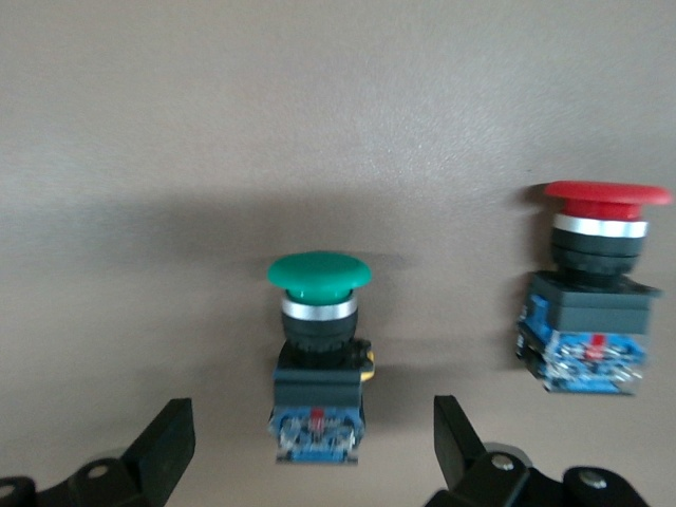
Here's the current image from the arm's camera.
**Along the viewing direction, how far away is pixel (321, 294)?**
From the lens, pixel (321, 294) is about 144 millimeters away.

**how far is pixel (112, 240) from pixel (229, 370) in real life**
The distance separating pixel (229, 370) and pixel (112, 240) is roughly 73 millimeters.

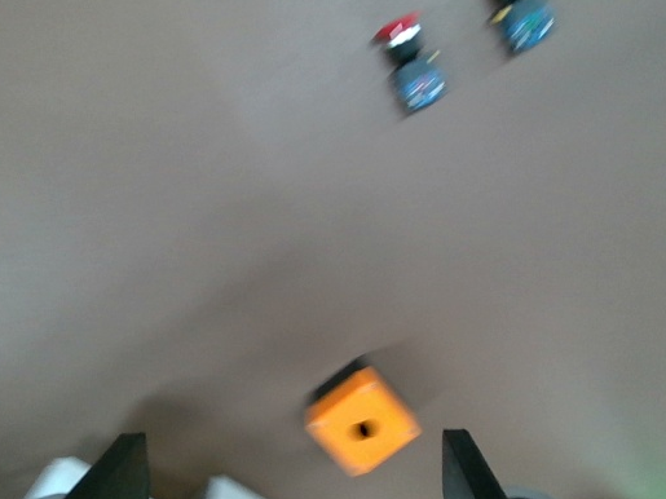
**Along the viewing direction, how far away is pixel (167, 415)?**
From the lens, pixel (167, 415) is about 531 millimeters away.

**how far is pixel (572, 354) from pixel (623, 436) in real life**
The distance separating pixel (623, 436) and pixel (572, 354) is roughly 133 millimeters.

